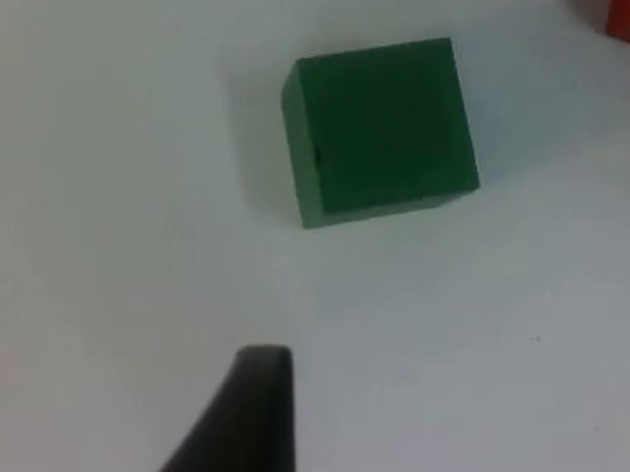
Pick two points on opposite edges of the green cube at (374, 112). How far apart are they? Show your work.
Actual span ~ 5.1 cm
Edge pixels: (363, 50), (392, 212)
Span in the image = sqrt((392 - 363)**2 + (212 - 50)**2) = 165 px
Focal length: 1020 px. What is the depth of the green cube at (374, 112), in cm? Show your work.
Depth = focal length * actual span / span in the image = 1020 * 5.1 / 165 = 31.5 cm
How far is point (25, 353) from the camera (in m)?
0.327
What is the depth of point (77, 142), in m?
0.343
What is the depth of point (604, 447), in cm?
34.7
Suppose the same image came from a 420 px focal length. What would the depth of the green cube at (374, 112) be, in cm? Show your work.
Depth = focal length * actual span / span in the image = 420 * 5.1 / 165 = 13.0 cm
